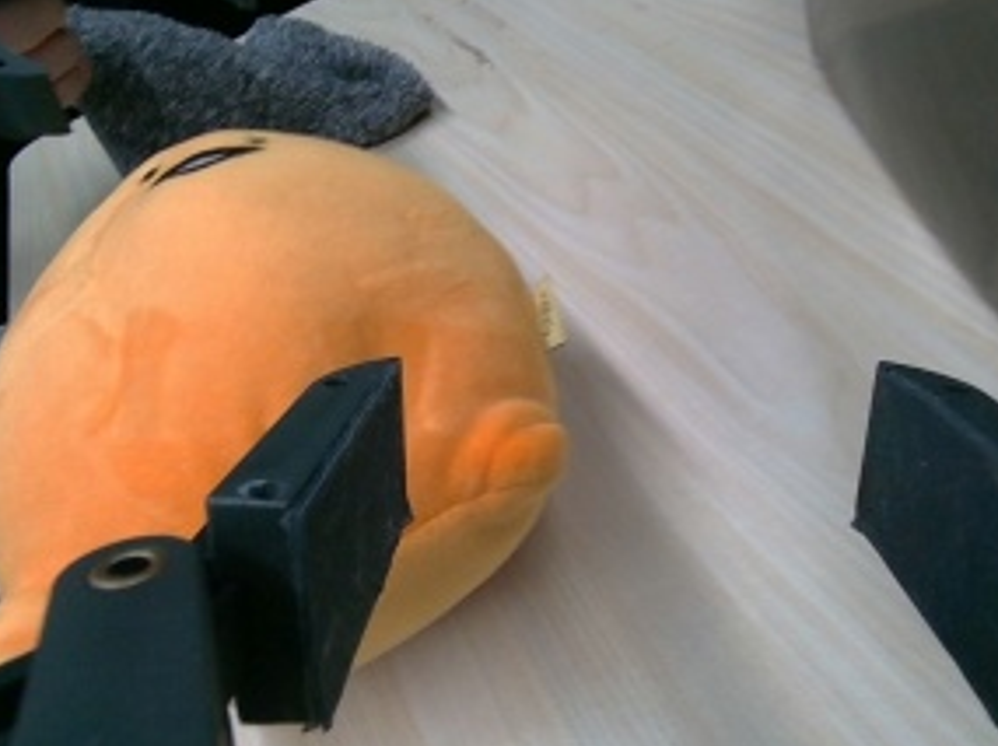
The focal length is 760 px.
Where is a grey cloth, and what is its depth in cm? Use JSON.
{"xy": [306, 82], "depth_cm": 35.6}
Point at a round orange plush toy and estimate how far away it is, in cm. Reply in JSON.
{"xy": [274, 260], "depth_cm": 14.8}
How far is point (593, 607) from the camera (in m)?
0.192
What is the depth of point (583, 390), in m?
0.239
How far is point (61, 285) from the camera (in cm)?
16.2
